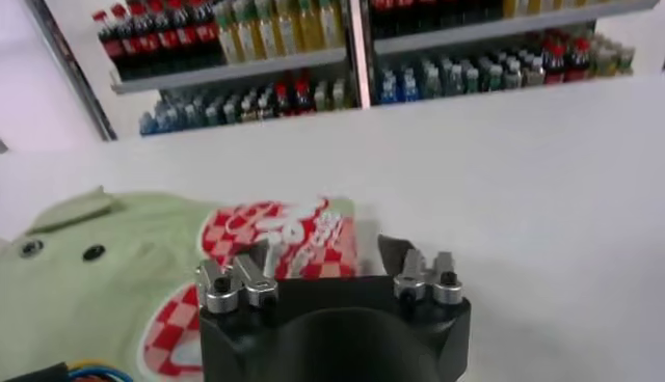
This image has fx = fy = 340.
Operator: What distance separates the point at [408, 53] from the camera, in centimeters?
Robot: Roughly 136.3 centimeters.
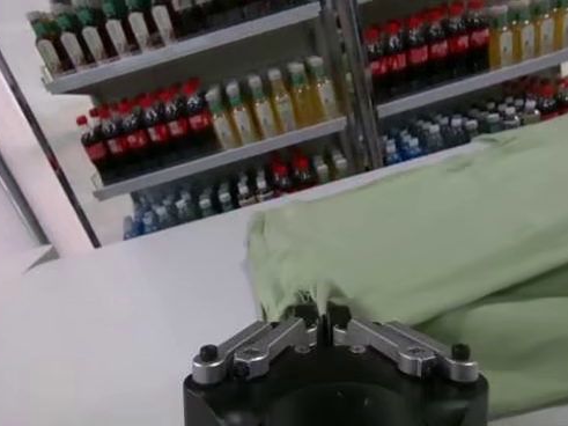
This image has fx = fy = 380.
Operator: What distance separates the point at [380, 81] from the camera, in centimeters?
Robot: Roughly 126.8 centimeters.
